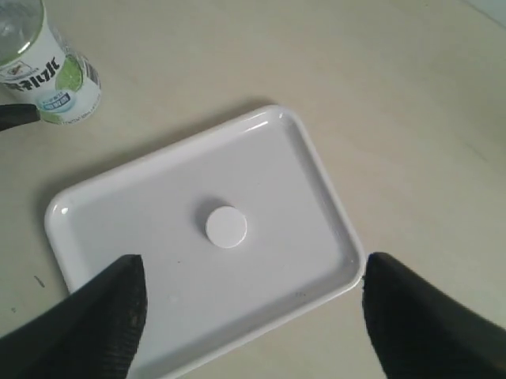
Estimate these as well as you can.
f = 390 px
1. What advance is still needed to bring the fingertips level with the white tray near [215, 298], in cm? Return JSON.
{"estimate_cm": 20.6}
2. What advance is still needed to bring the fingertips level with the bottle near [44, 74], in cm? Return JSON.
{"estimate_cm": 20.0}
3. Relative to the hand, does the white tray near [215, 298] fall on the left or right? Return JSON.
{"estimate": "left"}
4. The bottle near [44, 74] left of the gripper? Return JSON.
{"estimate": true}
